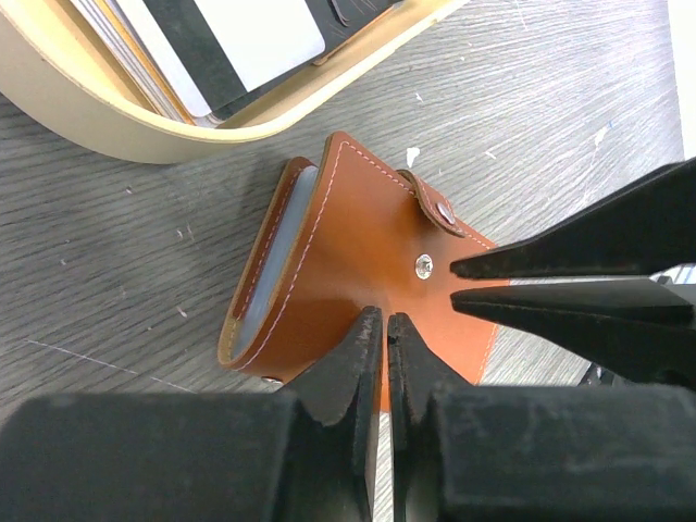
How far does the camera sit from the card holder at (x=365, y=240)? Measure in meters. Roughly 0.146 meters from the viewpoint.
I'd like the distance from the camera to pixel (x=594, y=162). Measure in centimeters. The depth is 34.3 centimeters.
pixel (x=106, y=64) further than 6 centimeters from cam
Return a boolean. True
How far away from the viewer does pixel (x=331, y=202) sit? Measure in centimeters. 13.7 centimeters, roughly.
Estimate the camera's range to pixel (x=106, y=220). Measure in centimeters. The camera is 12.4 centimeters from pixel (x=106, y=220).
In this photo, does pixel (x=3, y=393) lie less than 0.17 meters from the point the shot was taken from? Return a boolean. True
